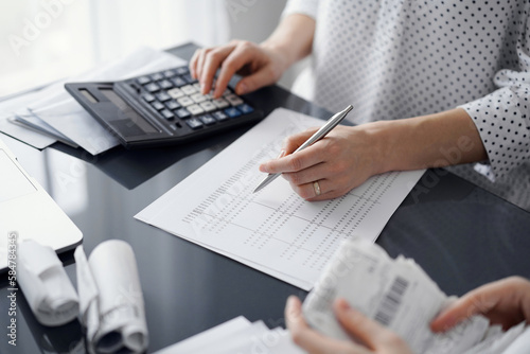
(1) Could you tell me whether the rolled up paper at (x=46, y=284) would fit into a gap 5 cm wide? Return a boolean.
Solution: True
(2) Roughly how long would you say the black calculator at (x=162, y=107) is (cm)? Answer in a sentence.
Solution: A ruler laid along the black calculator at (x=162, y=107) would read about 21.7 cm.
(3) Depth estimate for the printed spreadsheet paper at (x=272, y=208), please. [cm] Answer in a sentence.
Solution: From the viewpoint of this photo, the printed spreadsheet paper at (x=272, y=208) is 79.0 cm away.
(4) Do you think the rolled up paper at (x=46, y=284) or the silver pen at (x=311, y=141) is closer to the camera? Answer in a sentence.
Solution: Comparing how far the rolled up paper at (x=46, y=284) and the silver pen at (x=311, y=141) are from the camera, the nearer is the rolled up paper.
(5) Give me the range from the camera to the black calculator at (x=162, y=107). [cm] Answer in a sentence.
Solution: The distance between the lens and the black calculator at (x=162, y=107) is 89.7 cm.
